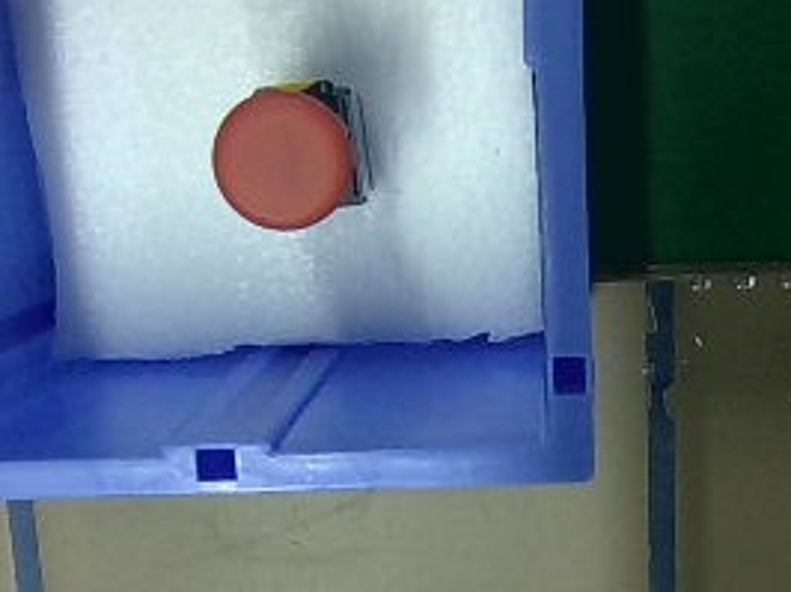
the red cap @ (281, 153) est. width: 37 mm
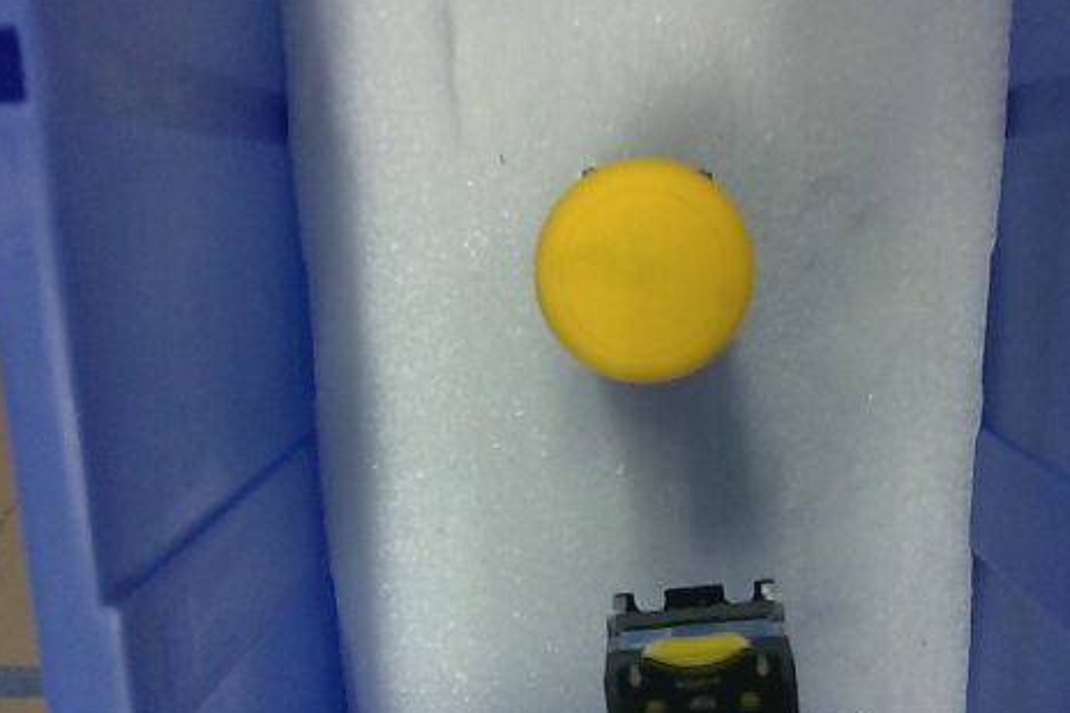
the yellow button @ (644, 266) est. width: 38 mm
